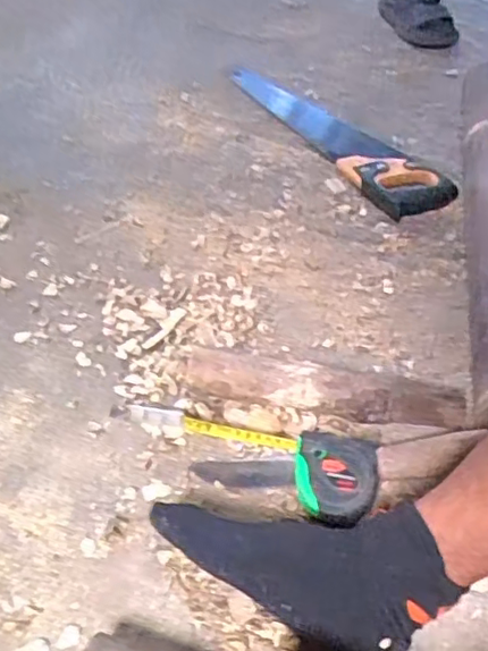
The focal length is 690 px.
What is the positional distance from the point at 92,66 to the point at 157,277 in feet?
1.598

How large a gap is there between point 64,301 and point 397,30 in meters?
0.778

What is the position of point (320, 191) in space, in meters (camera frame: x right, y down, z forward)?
(0.105, -0.181, 0.953)

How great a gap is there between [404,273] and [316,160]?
0.224m

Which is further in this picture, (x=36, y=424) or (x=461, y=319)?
(x=461, y=319)

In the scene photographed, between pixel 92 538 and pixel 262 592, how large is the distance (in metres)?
0.171

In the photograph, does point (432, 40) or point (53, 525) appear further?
point (432, 40)

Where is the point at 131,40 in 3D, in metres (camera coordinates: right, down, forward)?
(-0.181, -0.461, 1.186)

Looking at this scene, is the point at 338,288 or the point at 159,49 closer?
the point at 338,288

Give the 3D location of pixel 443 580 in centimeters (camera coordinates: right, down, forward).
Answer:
(15.1, 19.4, 50.1)

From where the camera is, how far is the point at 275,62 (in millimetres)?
1171

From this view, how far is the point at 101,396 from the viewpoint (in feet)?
2.360

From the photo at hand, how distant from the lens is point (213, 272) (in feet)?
2.783

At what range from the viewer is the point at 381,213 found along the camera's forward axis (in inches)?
36.57

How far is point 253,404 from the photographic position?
704 mm

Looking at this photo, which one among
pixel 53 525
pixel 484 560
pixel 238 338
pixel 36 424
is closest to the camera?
pixel 484 560

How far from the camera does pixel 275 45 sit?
1.215 meters

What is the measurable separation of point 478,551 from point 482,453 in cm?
7.3

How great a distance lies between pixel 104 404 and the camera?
0.710 m

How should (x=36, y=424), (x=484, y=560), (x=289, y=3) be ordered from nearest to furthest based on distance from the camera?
(x=484, y=560) < (x=36, y=424) < (x=289, y=3)

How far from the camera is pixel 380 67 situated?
3.798 feet

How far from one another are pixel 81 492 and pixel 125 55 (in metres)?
0.794

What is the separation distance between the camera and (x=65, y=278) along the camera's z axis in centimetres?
83.3
